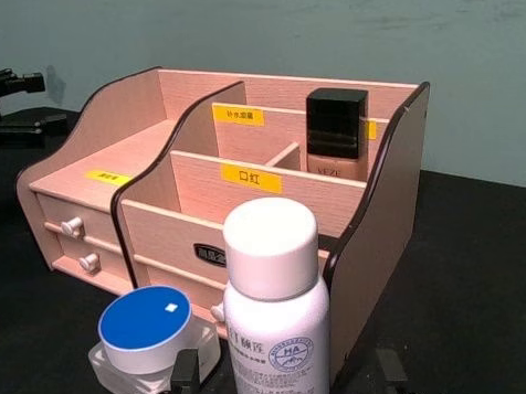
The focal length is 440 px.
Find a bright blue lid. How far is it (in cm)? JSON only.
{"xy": [150, 315], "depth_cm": 25.3}
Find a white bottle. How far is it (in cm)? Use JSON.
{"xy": [275, 300], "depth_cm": 16.0}
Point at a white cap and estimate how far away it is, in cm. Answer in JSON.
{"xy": [271, 235], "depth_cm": 15.6}
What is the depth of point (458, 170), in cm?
50.3
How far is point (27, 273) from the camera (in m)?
0.394
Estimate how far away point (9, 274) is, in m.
0.394
